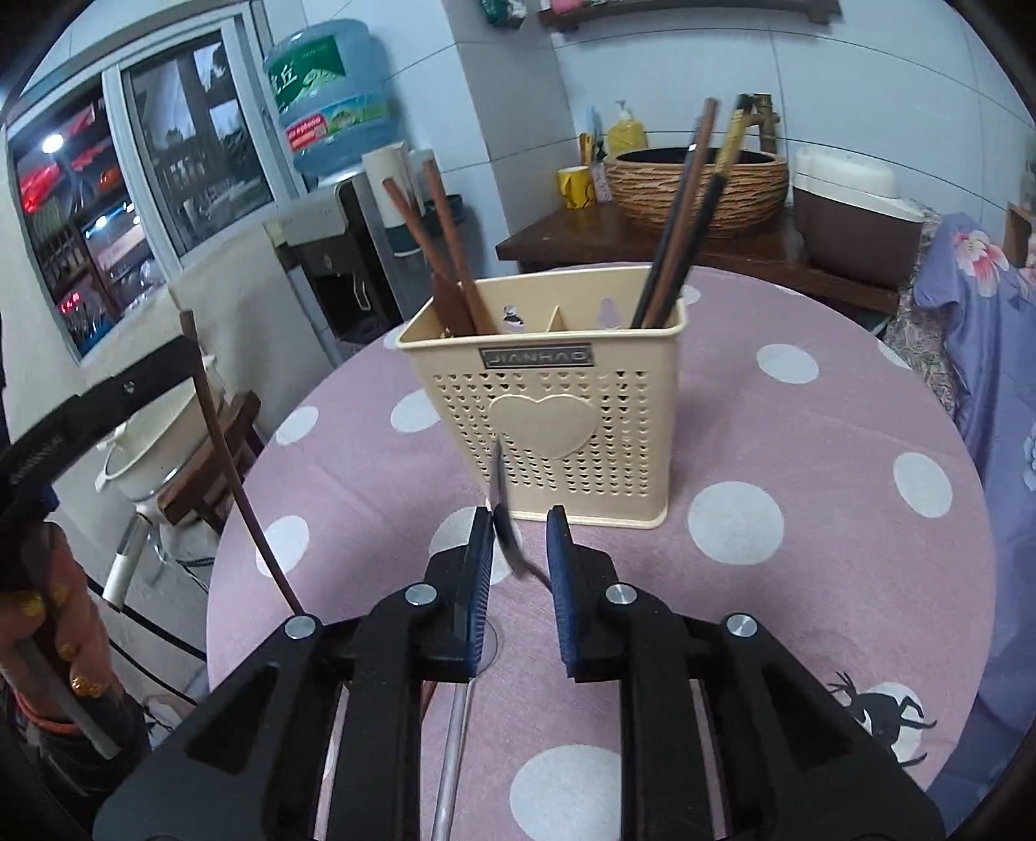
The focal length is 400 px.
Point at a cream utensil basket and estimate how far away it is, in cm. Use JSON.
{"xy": [577, 398], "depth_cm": 19.0}
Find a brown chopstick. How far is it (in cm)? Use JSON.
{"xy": [484, 322], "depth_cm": 24.3}
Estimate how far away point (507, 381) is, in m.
0.195
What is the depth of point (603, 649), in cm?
6.6
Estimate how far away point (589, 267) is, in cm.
57.6
